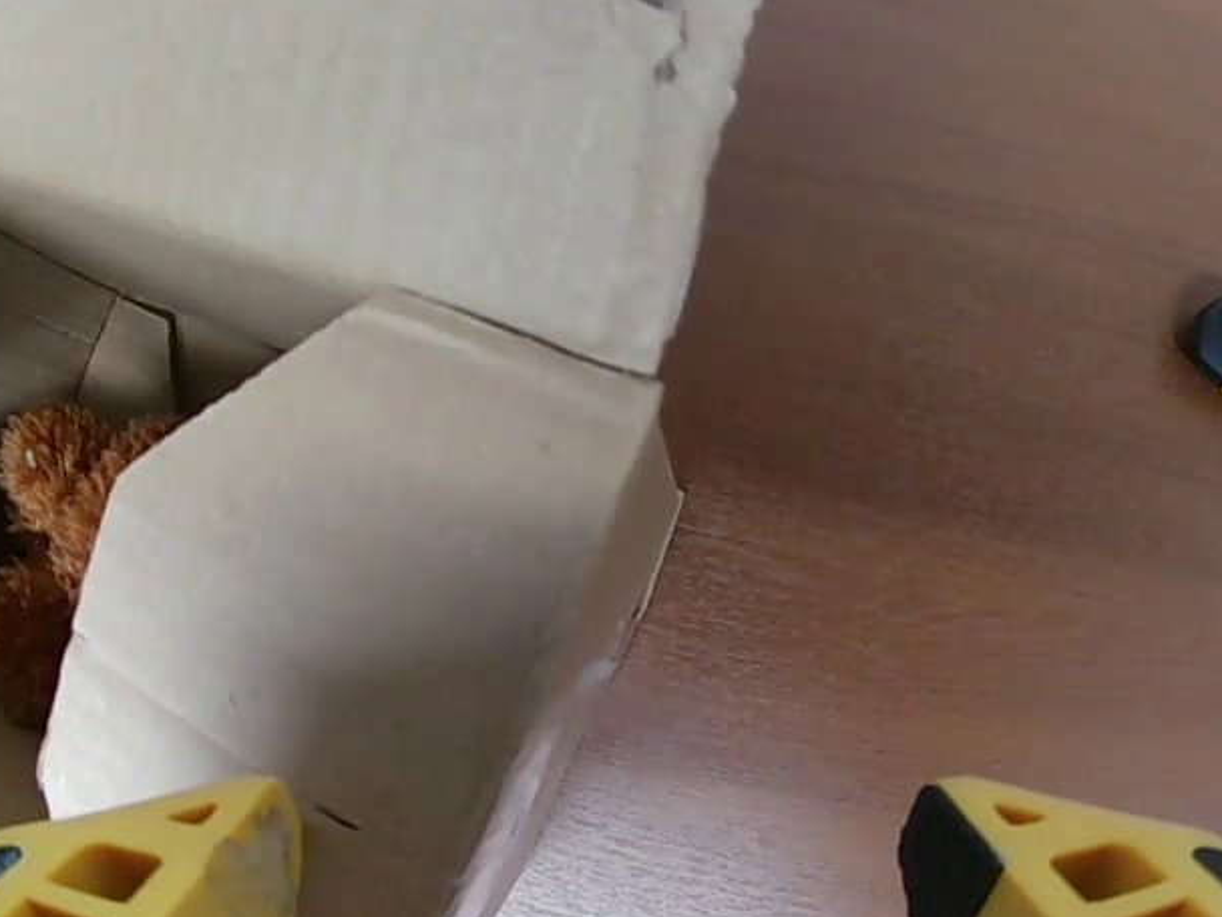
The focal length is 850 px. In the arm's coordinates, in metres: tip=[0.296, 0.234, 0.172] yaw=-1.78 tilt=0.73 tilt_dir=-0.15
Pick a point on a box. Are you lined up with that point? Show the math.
Box: at (292, 109)
Going straight down, the gripper lands at: (657, 692)
Offset right in the picture ≈ -0.041 m
Offset up in the picture ≈ 0.083 m
Picture right, in the arm's axes = (cos(yaw), sin(yaw)) = (cos(-1.78), sin(-1.78)) = (-0.208, -0.978)
Picture up, in the arm's axes = (-sin(yaw), cos(yaw)) = (0.978, -0.208)
Move = offset right × picture right + offset up × picture up = -0.041 × (-0.208, -0.978) + 0.083 × (0.978, -0.208) = (0.090, 0.023) m
New position = tip + move = (0.296, 0.234) + (0.090, 0.023) = (0.386, 0.257) m
Distance to move = √(0.090² + 0.023²) = 0.093 m
Lined up (within 0.02 m)? 0.093 ≥ 0.02, so no
